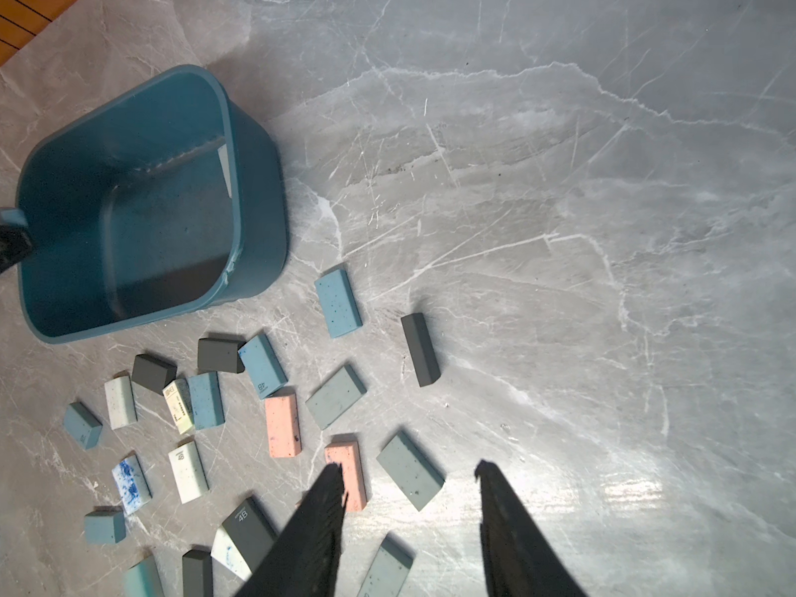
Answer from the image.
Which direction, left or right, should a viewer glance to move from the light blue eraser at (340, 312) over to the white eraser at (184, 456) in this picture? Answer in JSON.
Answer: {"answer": "left"}
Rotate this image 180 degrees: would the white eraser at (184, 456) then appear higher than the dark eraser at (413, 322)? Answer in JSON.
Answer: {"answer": "yes"}
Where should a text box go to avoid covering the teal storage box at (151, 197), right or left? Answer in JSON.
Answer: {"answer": "right"}
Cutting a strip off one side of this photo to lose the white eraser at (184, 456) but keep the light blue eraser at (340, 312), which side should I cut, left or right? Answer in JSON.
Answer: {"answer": "left"}
